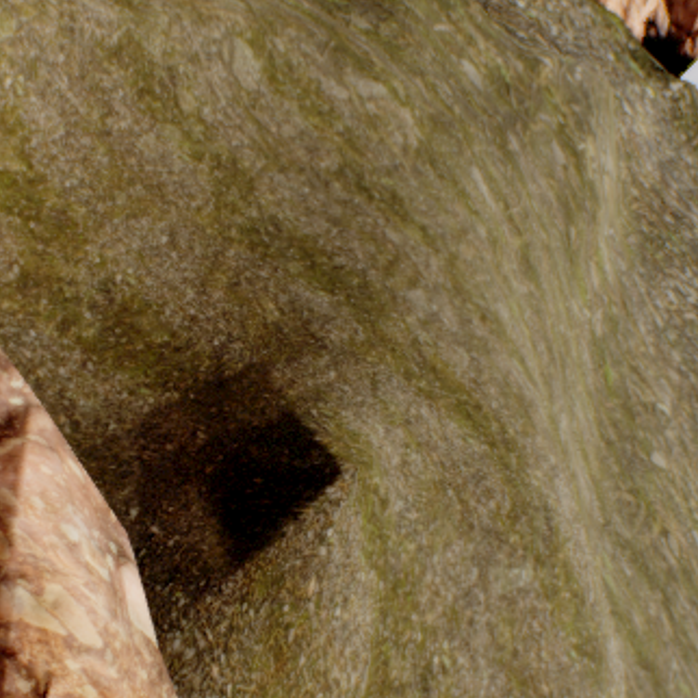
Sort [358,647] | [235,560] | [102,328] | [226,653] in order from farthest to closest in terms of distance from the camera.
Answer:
[102,328]
[358,647]
[235,560]
[226,653]

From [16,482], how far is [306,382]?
4347mm

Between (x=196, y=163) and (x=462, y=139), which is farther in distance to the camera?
(x=462, y=139)

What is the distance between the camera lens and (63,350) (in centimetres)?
754

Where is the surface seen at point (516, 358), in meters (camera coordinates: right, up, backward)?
(2.88, -0.27, -13.21)

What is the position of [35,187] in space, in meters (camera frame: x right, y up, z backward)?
(-4.07, 2.07, -8.75)

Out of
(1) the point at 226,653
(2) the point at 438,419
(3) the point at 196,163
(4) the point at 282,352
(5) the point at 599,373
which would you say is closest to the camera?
(1) the point at 226,653

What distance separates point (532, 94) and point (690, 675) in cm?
1940

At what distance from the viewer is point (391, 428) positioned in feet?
29.0

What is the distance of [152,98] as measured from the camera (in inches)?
439

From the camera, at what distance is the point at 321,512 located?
667 cm

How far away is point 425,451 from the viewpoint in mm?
9123

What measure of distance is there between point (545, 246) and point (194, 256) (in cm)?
1403

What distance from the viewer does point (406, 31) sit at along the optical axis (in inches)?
857

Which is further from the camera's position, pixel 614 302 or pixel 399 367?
pixel 614 302

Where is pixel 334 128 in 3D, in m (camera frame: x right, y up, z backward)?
(-0.40, 4.14, -14.21)

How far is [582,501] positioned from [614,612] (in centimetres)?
245

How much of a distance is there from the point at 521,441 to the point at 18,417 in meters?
7.72

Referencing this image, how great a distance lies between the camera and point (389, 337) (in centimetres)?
1055

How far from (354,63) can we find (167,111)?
6687 mm

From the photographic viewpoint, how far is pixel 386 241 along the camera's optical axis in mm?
12614

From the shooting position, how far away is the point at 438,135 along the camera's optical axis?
17.9 m

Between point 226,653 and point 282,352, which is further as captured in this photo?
point 282,352
